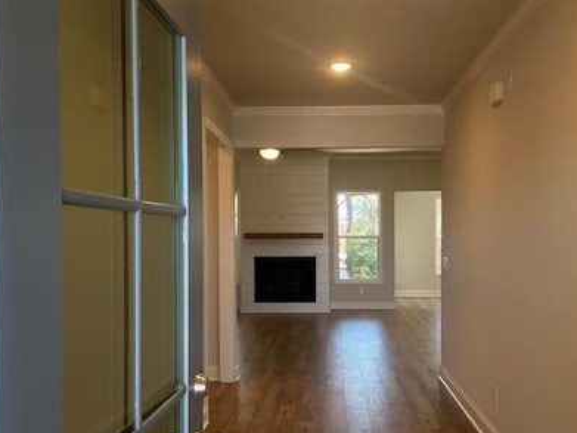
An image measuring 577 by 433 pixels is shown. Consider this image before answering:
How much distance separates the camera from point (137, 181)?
1.12m

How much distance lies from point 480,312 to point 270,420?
1617 millimetres

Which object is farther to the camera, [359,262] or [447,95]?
[359,262]

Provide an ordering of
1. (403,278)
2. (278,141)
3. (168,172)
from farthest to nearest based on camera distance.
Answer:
(403,278) > (278,141) > (168,172)

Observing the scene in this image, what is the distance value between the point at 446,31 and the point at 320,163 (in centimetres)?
613

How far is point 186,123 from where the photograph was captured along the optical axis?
135 centimetres

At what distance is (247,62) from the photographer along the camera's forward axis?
395cm

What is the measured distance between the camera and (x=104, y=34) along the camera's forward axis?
1.08 m

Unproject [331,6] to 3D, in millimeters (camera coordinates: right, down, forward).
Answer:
(218, -1045, 2983)

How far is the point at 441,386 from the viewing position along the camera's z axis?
4807mm

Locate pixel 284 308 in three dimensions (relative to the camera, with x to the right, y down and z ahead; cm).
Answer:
(-7, 152, 952)

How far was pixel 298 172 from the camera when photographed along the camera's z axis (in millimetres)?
9469

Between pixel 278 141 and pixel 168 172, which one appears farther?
pixel 278 141

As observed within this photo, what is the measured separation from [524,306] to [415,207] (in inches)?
365

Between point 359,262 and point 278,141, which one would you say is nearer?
point 278,141

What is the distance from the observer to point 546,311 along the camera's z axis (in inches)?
100

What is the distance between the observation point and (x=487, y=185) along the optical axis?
3658mm

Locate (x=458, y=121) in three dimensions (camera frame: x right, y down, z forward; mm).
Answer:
(1339, -738, 4575)

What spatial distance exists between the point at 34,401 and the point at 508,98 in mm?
3075

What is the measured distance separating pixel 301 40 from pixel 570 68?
1.62m

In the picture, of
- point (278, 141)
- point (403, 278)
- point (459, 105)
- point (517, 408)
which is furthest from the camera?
point (403, 278)

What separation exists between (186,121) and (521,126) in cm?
219

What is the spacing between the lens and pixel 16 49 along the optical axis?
0.67m
